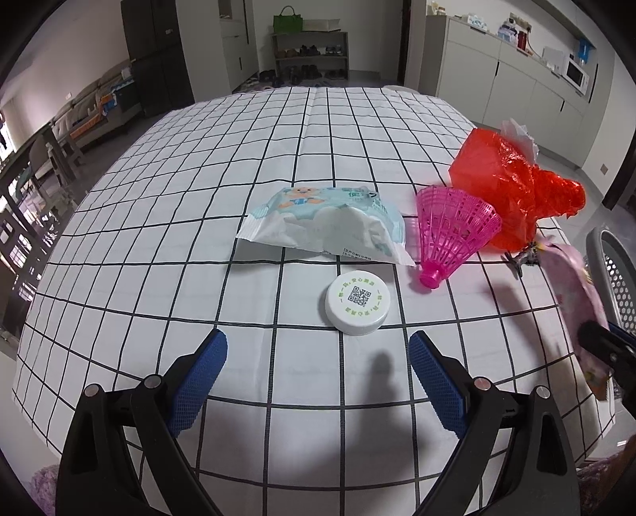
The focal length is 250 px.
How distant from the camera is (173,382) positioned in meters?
0.066

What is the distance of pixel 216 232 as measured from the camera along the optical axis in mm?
187

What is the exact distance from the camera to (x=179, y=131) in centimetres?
33.7

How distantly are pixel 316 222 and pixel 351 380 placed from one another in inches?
3.64

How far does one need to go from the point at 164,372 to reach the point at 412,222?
0.700ft

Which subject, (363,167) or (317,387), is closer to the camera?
(317,387)

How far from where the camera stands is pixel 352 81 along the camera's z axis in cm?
203.3

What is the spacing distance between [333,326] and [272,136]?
25.7 cm

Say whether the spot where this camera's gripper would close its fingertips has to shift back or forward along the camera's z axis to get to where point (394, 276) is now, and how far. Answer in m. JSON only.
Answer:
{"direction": "forward", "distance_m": 0.029}

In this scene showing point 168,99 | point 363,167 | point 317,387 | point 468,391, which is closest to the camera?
point 468,391

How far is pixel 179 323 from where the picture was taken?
0.462ft

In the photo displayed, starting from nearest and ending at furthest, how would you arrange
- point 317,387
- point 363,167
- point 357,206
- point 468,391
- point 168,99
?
point 468,391
point 317,387
point 357,206
point 363,167
point 168,99

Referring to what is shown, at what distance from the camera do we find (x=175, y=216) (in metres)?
0.202

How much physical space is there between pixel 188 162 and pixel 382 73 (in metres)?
3.011

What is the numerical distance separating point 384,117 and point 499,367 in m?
0.365

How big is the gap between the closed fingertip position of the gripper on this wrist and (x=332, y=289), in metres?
0.025

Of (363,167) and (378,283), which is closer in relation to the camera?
(378,283)

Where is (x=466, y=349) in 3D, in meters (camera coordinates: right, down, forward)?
(0.093, 0.053, 0.127)

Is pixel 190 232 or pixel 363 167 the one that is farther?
pixel 363 167

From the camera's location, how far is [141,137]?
361mm

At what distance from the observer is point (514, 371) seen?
0.112 meters

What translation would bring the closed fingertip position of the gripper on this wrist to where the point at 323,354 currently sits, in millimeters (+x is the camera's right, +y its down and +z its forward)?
(3, 15, 0)

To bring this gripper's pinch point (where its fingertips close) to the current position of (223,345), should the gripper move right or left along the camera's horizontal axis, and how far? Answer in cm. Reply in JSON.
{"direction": "left", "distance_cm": 4.4}

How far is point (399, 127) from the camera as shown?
299 mm

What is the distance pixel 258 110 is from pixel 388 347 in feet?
1.348

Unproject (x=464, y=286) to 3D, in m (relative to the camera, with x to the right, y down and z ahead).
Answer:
(0.105, 0.015, 0.153)

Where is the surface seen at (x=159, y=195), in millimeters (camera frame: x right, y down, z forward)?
(-181, -81, 226)
